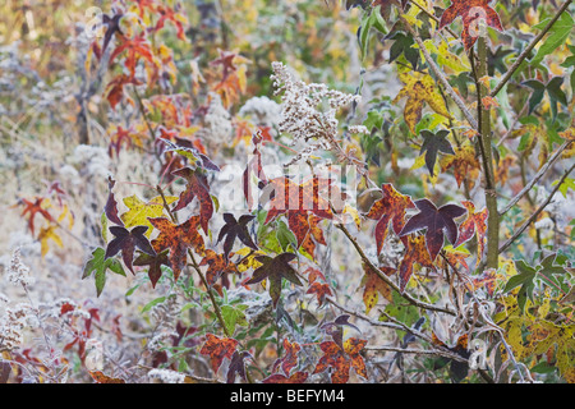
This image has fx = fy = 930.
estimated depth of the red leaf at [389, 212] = 1.23 metres
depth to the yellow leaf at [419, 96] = 1.47 metres
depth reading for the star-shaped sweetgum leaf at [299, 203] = 1.23 metres
